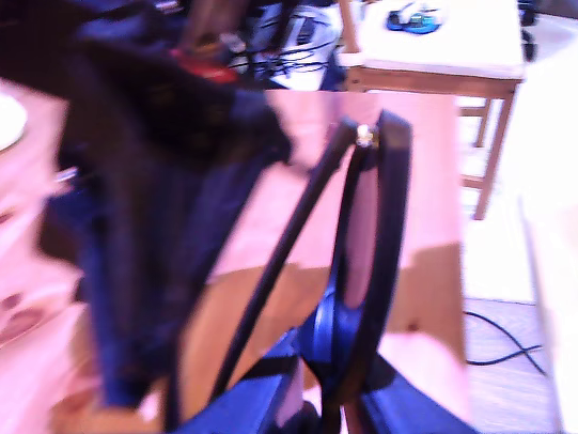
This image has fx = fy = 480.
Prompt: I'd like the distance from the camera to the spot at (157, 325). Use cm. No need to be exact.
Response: 12 cm

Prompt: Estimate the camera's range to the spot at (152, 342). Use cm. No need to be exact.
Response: 11 cm

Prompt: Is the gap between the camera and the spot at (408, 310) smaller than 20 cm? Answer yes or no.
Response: No

